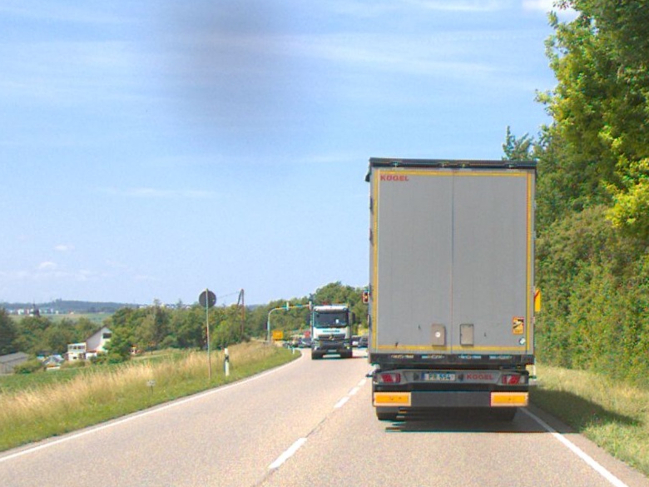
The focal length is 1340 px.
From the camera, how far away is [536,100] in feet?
127

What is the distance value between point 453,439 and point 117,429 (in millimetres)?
7022

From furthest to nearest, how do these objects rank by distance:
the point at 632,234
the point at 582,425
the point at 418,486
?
the point at 632,234, the point at 582,425, the point at 418,486

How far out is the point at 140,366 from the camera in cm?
4446

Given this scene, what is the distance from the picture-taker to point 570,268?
47.7 metres

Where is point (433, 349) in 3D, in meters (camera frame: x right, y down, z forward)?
(1.61, 1.48, 19.70)

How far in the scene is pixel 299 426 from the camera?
2177cm

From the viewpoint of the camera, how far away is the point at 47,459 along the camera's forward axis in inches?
708

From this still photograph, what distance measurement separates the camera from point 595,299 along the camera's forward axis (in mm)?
43471

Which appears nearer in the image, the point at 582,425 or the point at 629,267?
the point at 582,425

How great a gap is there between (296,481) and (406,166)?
721cm

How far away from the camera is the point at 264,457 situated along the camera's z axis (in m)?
16.5

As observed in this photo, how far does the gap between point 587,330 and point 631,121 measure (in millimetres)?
7486

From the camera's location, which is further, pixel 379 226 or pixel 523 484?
pixel 379 226

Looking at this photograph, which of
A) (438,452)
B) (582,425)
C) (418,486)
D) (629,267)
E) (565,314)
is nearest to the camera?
(418,486)

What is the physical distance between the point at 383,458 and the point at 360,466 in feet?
3.50

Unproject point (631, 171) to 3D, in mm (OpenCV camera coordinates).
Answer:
(8518, -1936, 36937)

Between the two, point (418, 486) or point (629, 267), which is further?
point (629, 267)

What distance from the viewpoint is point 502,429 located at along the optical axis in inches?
819

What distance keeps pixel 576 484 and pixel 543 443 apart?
4838 mm

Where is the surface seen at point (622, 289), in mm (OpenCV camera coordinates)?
(8512, 1215, 37842)

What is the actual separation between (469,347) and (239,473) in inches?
232

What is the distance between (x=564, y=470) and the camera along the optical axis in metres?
14.8
